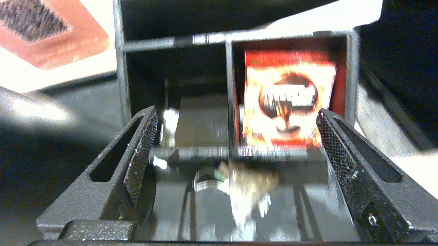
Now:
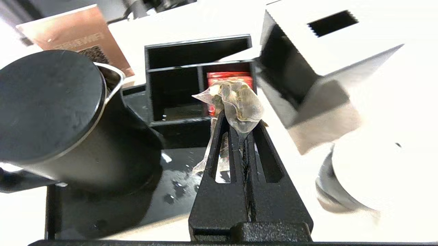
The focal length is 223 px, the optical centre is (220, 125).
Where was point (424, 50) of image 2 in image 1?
out of view
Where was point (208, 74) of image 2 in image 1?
[248, 56]
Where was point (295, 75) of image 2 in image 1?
out of view
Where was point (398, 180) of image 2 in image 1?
out of view
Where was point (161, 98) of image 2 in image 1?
[155, 97]
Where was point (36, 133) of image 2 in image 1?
out of view
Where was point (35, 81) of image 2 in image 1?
out of view
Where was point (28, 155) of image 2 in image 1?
out of view
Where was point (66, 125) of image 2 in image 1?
out of view
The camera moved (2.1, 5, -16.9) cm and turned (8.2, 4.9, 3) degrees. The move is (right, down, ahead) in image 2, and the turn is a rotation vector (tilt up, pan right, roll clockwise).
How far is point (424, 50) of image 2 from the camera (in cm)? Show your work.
Match in image 1: out of view, so can't triangulate
Estimated depth ~ 45.6 cm
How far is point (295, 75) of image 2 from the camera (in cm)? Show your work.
Match in image 1: out of view, so can't triangulate
Estimated depth ~ 29.4 cm
